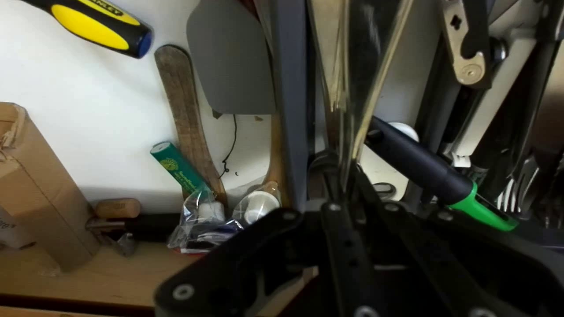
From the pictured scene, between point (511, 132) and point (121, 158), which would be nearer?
point (511, 132)

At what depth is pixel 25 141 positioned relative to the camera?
0.975ft

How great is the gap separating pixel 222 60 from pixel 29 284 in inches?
14.07

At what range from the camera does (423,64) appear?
22.8 centimetres

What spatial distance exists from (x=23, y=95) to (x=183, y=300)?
30.5 centimetres

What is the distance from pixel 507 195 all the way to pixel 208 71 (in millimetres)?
276

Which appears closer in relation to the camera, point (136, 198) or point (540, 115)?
point (540, 115)

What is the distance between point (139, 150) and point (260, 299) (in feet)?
0.86

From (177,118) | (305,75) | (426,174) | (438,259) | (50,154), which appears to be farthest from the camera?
(50,154)

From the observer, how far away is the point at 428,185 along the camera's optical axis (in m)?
0.27

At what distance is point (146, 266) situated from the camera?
15.20 inches

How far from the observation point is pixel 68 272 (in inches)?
15.31

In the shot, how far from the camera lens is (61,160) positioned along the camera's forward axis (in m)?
0.34

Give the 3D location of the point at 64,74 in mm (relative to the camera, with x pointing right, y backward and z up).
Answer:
(-182, -268, 71)

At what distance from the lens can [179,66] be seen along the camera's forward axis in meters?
0.25

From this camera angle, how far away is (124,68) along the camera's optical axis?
0.26 meters

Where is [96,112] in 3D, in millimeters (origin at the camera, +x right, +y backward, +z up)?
(-170, -292, 43)

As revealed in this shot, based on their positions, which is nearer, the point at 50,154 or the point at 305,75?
the point at 305,75

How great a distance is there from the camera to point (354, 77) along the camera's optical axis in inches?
5.10

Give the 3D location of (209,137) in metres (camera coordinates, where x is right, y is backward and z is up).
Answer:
(-0.069, -0.300, 0.021)

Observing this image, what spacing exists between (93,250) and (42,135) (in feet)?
0.52

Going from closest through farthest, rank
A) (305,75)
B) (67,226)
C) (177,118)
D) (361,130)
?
(361,130) < (305,75) < (177,118) < (67,226)

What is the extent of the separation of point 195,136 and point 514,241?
9.89 inches
